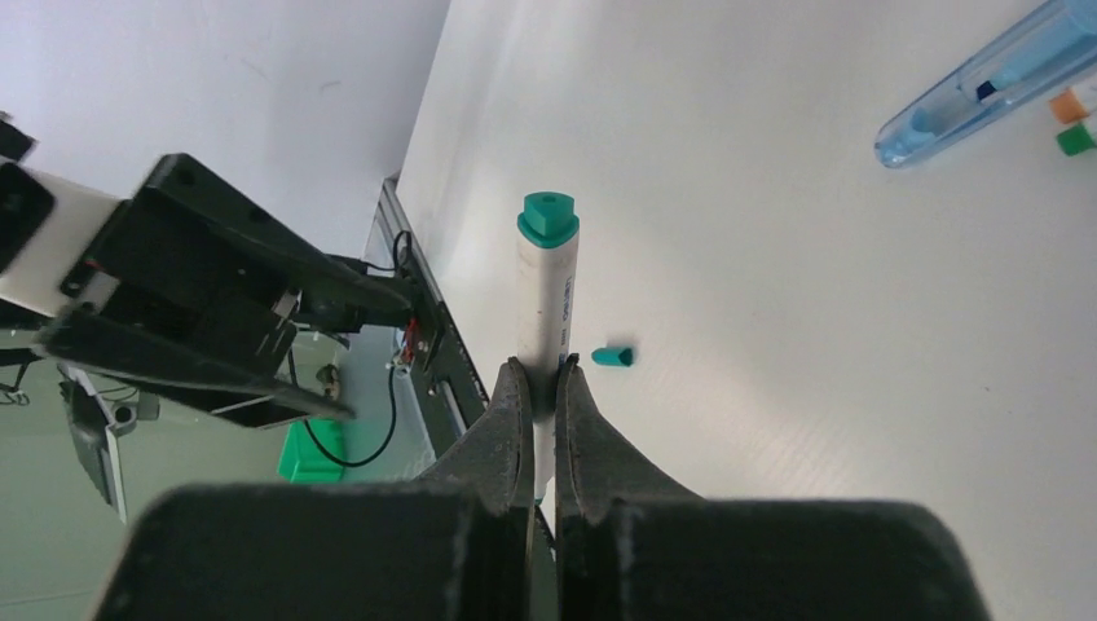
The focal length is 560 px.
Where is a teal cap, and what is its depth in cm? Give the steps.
Position in the image: (546, 220)
Opposite edges: (518, 219), (578, 219)
Span in pixels = 578 − 518 = 60 px
Physical span ≈ 1.2 cm
Distance from the camera = focal length × physical span / span in pixels = 560 × 1.2 / 60 = 11.2 cm
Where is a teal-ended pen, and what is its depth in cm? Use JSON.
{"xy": [1042, 52], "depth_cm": 18.7}
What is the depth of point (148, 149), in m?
0.768
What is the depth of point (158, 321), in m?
0.261
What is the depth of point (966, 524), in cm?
19.9
